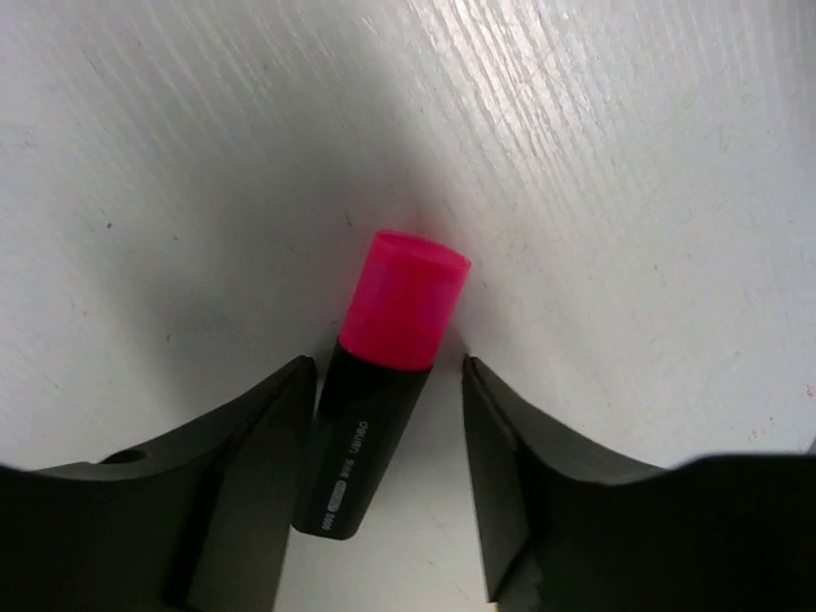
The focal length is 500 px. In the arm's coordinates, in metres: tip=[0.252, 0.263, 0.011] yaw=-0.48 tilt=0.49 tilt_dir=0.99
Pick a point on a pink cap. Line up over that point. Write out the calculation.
Pink cap: pixel (403, 306)
Going straight down, the gripper lands at: (387, 369)
Offset right in the picture ~ 0.004 m
Offset up in the picture ~ 0.028 m
Picture right, in the arm's axes = (cos(yaw), sin(yaw)) = (cos(-0.48), sin(-0.48)) = (0.887, -0.462)
Picture up, in the arm's axes = (-sin(yaw), cos(yaw)) = (0.462, 0.887)
Move = offset right * picture right + offset up * picture up = 0.004 * (0.887, -0.462) + 0.028 * (0.462, 0.887) = (0.016, 0.023) m
Target = tip + move = (0.252, 0.263) + (0.016, 0.023) = (0.268, 0.286) m
Distance to move = sqrt(0.016**2 + 0.023**2) = 0.028 m
Lined up to begin with (within 0.02 m)? 0.028 >= 0.02, so no
